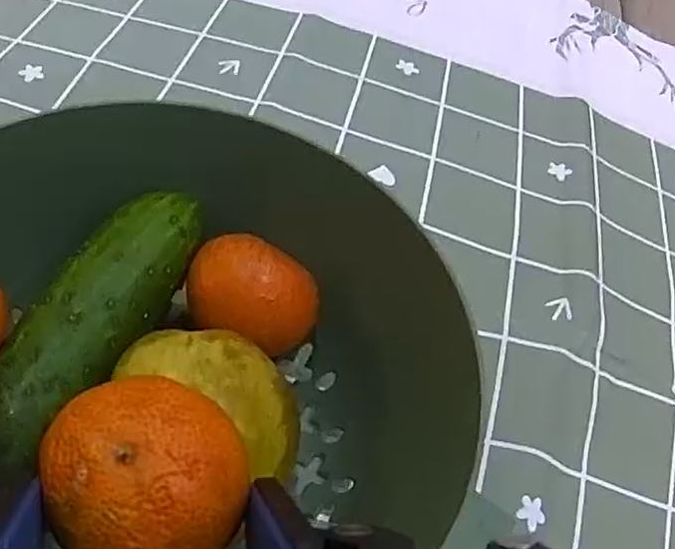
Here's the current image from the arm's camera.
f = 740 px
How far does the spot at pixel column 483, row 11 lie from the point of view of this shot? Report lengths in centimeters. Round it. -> 50 centimeters
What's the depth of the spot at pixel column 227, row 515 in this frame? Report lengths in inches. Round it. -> 5 inches
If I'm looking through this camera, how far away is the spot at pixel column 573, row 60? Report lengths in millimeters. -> 483 millimeters
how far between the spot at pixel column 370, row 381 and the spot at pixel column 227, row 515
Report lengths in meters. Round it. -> 0.13 meters
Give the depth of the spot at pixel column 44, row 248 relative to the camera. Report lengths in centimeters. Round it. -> 26 centimeters
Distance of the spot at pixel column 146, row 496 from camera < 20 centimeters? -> Yes
